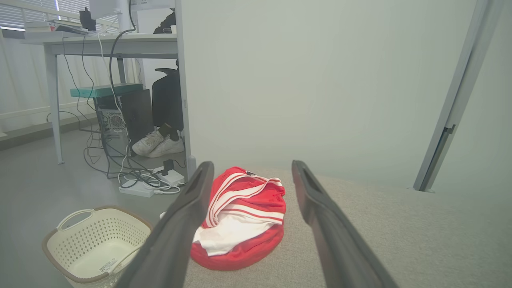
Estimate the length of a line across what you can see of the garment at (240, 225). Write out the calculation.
True size ≈ 16.5 cm
Edges: (228, 270), (255, 175)
Size in the image = √((255 - 228)² + (270 - 175)²) = 99 px
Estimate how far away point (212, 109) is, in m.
0.849
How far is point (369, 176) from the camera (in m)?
0.787
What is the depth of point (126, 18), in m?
0.879
